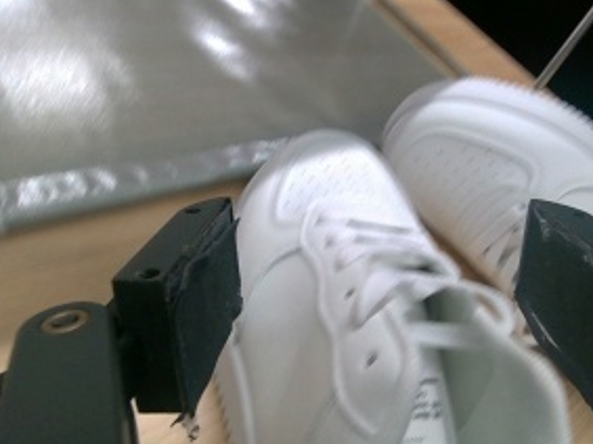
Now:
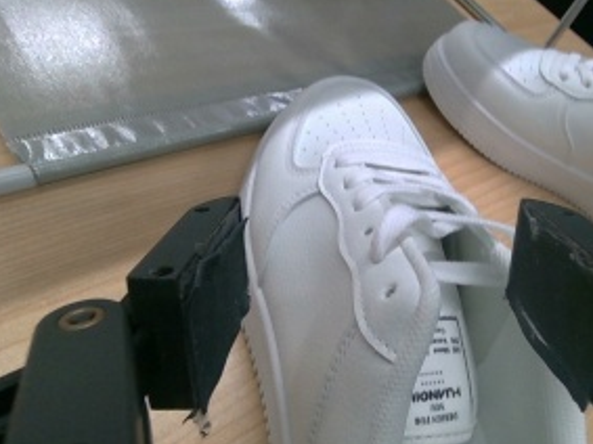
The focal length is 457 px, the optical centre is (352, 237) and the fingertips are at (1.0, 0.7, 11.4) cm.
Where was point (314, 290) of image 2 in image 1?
[291, 352]
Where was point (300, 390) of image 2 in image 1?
out of view
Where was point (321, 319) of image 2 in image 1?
[298, 384]
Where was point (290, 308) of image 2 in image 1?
[266, 371]
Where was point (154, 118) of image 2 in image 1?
[136, 163]
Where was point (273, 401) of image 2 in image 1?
out of view
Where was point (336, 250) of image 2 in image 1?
[315, 312]
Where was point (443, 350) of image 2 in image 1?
[424, 416]
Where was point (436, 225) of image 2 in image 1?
[418, 285]
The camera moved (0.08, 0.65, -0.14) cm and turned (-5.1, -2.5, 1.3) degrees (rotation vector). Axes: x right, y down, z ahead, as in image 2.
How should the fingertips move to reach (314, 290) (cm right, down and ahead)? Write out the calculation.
In image 1: (291, 352)
Lens distortion: small
Corrected for the turn = (291, 352) rotated by (5.1, 2.5, -1.3) degrees = (314, 310)
Disparity in y = 310 - 290 = 20 px
Pixels from centre = 310 - 237 = 73 px
Depth = (focal length · move down - pixels from centre · move ahead) / disparity = (457 · 0.65 - 73 · (-0.14)) / 20 = (297.05 - (-10.22)) / 20 = 307.27 / 20 = 15.4 cm
Right of the camera = (x - centre x) · depth / focal length = (314 - 352) · 15.4 / 457 = -1.3 cm
Down from the camera = (y - centre y) · depth / focal length = (290 - 237) · 15.4 / 457 = 1.8 cm
Offset = (right, down, depth) - fingertips = (-1.3, 1.8, 15.4) - (1.0, 0.7, 11.4) = (-2.3, 1.1, 4.0) cm
Would closing now pinch that exact spot? no
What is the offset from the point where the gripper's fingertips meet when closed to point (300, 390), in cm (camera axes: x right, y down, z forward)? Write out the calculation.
In image 1: out of view, so can't triangulate
Depth by eye ≈ 15.1 cm
Right of the camera = (x - centre x) · depth / focal length = (300 - 352) · 15.1 / 457 = -1.7 cm
Down from the camera = (y - centre y) · depth / focal length = (390 - 237) · 15.1 / 457 = 5.1 cm
Offset = (right, down, depth) - fingertips = (-1.7, 5.1, 15.1) - (1.0, 0.7, 11.4) = (-2.7, 4.4, 3.7) cm
Would closing now pinch that exact spot? no
